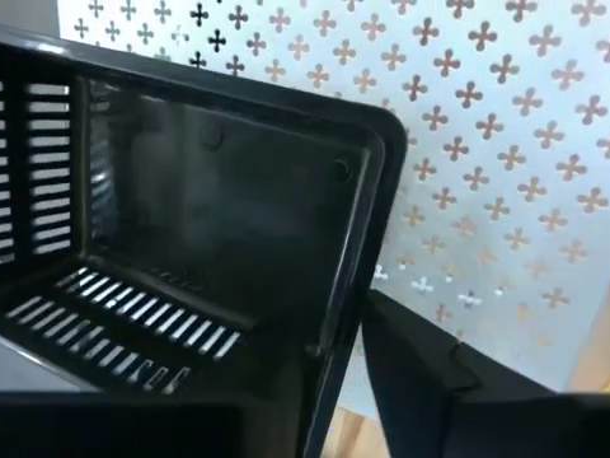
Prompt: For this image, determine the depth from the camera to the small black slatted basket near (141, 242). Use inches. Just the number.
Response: 6.9

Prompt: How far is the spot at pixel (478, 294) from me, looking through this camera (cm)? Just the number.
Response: 13.5

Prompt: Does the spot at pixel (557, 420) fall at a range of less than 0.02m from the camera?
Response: No.

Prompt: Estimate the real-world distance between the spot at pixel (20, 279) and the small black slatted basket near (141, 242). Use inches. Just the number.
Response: 2.0

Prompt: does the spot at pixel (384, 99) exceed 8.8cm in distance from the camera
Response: Yes.

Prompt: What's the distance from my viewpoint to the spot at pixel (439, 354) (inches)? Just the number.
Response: 2.8

